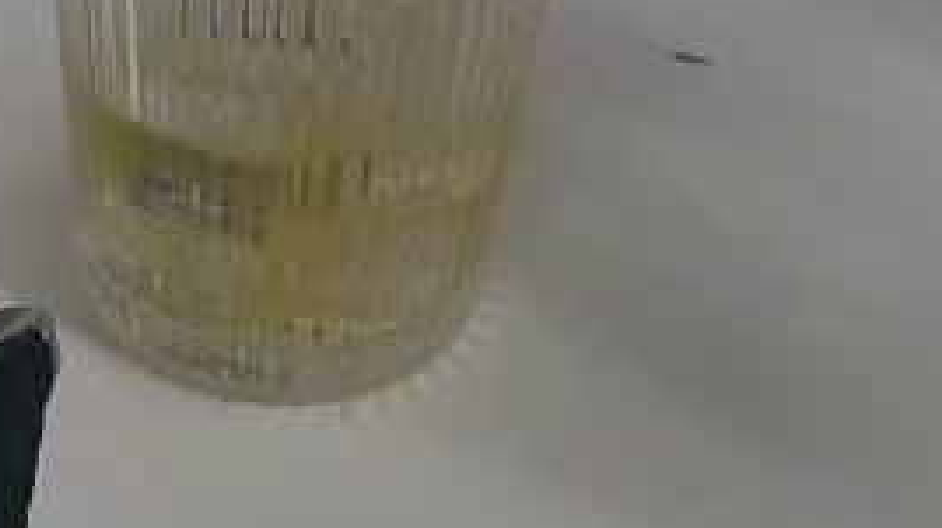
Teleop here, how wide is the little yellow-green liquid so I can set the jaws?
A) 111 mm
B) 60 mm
B
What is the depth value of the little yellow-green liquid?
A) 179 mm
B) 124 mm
A
